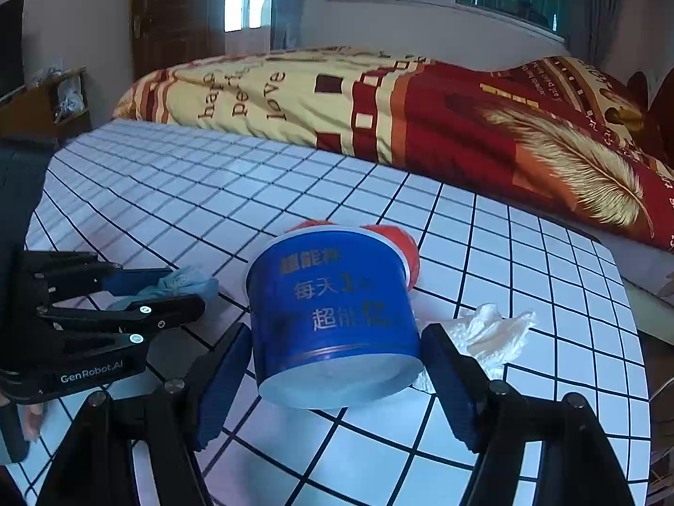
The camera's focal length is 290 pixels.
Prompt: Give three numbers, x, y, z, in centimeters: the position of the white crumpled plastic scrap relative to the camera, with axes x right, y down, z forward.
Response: (8.2, 4.3, 13.6)

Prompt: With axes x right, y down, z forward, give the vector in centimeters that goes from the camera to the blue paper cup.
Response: (-0.1, 1.6, 10.0)

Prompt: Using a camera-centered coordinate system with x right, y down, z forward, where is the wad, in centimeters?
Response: (-9.8, 1.9, 17.3)

